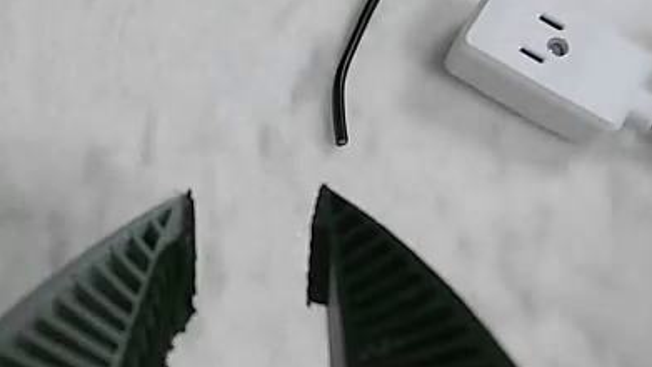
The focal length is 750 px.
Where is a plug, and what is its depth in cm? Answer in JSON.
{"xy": [559, 67], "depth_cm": 20.7}
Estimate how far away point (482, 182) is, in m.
0.216
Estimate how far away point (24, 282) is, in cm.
21.3
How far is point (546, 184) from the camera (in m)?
0.214
